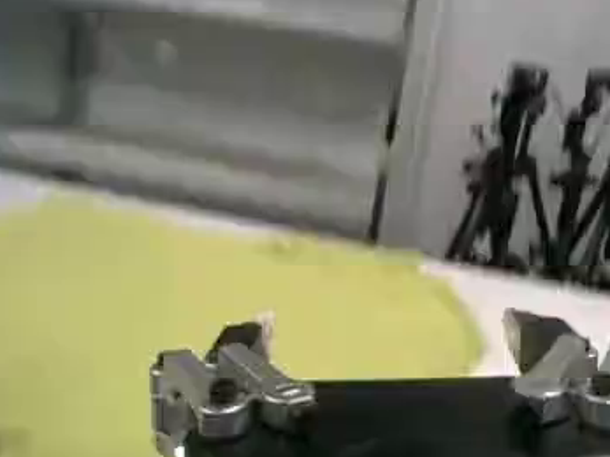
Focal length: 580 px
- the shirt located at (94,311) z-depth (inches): 14.7
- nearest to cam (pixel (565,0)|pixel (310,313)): pixel (310,313)
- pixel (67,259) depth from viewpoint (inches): 16.9
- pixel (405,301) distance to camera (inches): 16.6
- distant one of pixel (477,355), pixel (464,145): pixel (464,145)
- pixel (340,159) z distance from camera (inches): 48.7
